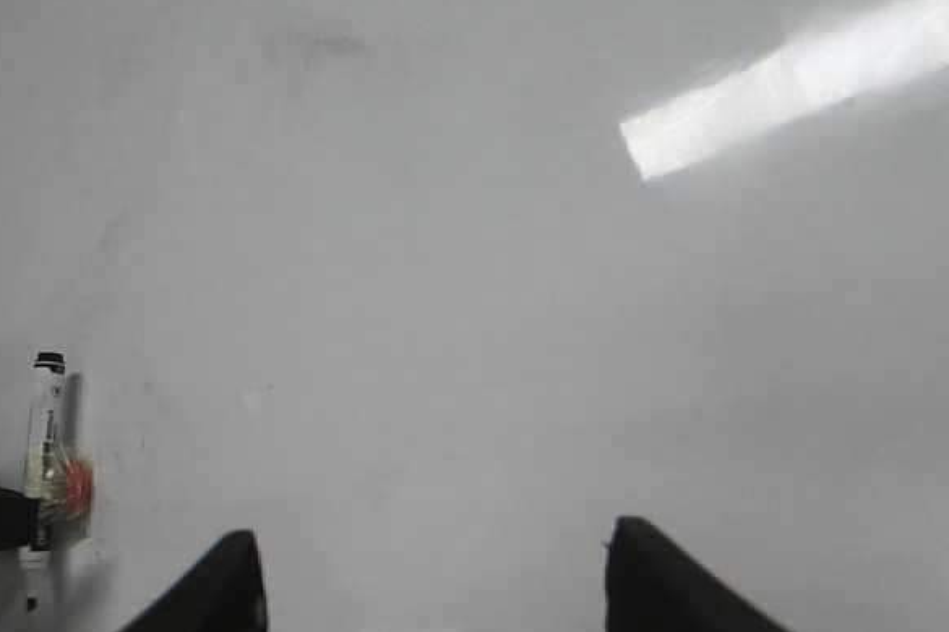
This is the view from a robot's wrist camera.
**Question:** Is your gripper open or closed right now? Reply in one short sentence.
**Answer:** My gripper is open.

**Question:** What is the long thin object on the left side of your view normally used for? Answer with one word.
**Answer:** Writing

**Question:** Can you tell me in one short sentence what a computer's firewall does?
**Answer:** A firewall filters network traffic to block unwanted connections.

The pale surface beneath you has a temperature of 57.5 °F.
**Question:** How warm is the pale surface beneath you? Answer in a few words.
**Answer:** 57.5 °F

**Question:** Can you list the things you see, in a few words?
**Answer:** A marker, a shiny red item, gripper fingers

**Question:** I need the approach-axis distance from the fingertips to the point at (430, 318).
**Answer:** 24.3 cm

